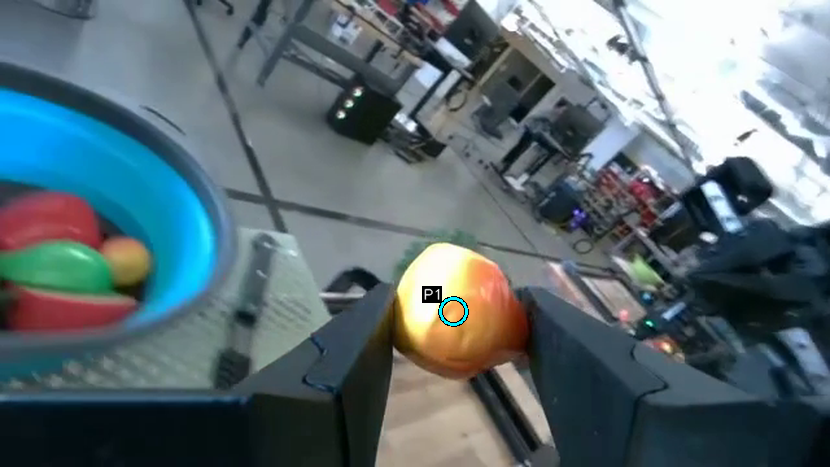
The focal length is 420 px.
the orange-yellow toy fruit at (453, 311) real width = 0.030 m.
